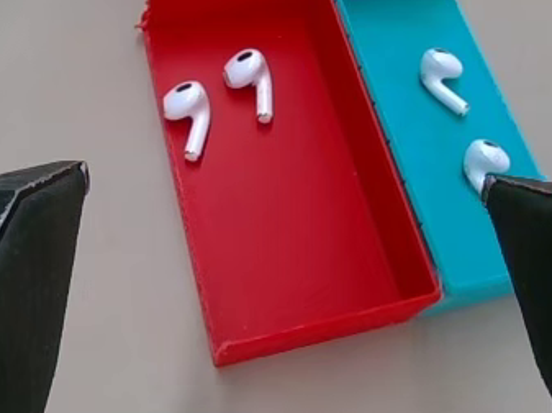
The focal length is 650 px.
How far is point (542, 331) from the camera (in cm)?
8.6
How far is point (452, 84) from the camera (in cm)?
28.9
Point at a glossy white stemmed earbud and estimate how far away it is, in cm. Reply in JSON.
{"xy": [184, 100], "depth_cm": 25.7}
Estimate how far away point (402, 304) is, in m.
0.21
